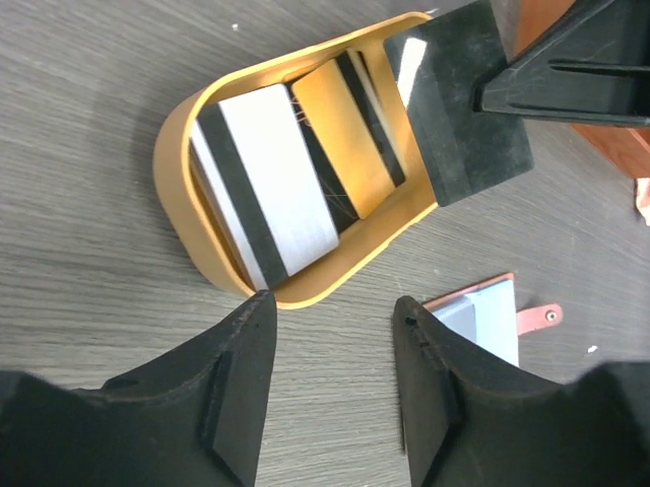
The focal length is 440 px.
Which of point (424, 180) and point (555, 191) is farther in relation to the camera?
point (555, 191)

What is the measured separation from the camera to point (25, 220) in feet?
0.54

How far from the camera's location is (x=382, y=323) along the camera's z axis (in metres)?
0.29

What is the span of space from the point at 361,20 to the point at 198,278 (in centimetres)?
18.1

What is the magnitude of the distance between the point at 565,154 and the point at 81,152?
451 millimetres

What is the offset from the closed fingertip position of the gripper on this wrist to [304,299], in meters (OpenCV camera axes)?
(-0.012, 0.006, 0.043)

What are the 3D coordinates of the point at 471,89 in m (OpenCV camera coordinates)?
(0.070, -0.074, 0.207)

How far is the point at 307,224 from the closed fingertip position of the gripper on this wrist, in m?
0.07

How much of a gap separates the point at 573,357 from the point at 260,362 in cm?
49.0

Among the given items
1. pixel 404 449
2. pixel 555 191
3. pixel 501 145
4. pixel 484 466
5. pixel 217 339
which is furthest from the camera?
pixel 555 191

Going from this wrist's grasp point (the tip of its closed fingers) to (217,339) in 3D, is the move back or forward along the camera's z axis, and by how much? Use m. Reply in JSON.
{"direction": "back", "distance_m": 0.051}

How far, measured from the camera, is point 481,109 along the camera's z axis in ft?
0.67

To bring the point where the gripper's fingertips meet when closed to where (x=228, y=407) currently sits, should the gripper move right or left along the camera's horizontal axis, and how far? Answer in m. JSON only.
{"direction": "left", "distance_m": 0.021}

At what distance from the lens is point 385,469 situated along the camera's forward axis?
29.4 cm

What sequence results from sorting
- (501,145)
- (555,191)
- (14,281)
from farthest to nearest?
(555,191) → (501,145) → (14,281)

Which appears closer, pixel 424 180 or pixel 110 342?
pixel 110 342

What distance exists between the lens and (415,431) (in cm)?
10.1

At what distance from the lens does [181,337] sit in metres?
0.20

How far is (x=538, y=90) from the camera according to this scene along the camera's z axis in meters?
0.20

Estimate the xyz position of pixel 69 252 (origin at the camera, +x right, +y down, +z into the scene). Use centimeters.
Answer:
(-9.9, 0.3, 17.3)

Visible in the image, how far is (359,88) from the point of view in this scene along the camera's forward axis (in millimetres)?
252

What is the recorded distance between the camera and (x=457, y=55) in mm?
203

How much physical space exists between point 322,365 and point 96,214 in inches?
5.69

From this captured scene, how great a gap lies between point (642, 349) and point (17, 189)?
810mm

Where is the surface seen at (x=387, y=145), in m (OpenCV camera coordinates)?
(0.039, -0.060, 0.268)

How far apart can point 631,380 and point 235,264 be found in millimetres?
177

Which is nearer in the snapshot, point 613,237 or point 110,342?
point 110,342
